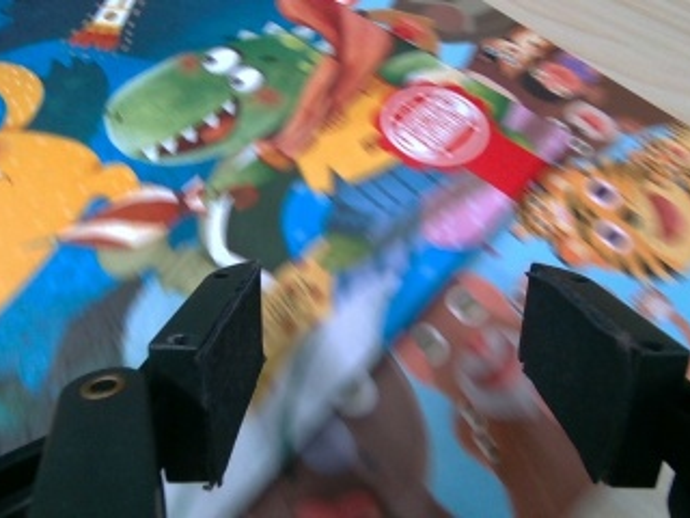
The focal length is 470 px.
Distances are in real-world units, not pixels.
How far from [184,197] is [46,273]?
0.04 metres

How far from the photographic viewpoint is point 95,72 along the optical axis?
15.9cm

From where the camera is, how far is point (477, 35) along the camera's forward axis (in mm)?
175

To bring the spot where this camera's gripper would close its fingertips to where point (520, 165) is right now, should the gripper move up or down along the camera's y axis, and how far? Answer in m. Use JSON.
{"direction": "up", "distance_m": 0.035}

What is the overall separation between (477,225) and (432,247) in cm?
1.6

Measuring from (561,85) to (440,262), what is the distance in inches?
3.38

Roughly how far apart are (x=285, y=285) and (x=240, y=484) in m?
0.05

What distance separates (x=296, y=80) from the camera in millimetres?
159

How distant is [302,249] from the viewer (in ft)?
0.42

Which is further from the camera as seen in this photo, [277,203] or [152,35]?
[152,35]

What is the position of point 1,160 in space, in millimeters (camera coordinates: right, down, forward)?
(-103, -30, 140)

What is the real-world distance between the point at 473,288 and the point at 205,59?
0.392 ft

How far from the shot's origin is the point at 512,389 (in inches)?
4.39

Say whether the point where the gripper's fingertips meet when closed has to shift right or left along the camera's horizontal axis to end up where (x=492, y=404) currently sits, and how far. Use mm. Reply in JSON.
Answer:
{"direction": "right", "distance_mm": 26}

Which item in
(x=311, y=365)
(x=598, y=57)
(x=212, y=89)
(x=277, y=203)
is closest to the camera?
(x=311, y=365)

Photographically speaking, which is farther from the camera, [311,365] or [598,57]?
[598,57]

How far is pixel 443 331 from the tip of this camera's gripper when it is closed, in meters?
0.02

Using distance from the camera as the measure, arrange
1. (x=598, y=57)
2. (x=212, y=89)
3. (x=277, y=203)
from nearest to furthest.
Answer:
(x=277, y=203), (x=212, y=89), (x=598, y=57)

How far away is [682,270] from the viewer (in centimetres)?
12.6

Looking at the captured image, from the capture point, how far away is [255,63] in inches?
6.41

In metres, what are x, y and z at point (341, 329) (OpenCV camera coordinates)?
(-0.001, 0.018, 0.118)

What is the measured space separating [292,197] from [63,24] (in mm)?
117

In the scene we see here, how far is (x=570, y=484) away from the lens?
102 mm

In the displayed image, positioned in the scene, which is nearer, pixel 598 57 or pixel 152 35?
pixel 152 35

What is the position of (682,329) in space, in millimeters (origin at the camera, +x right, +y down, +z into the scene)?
(85, 18, 118)

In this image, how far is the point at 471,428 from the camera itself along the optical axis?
10.8 cm

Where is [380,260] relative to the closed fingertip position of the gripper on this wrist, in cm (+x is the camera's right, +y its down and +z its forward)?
(0.0, -0.6, 1.5)
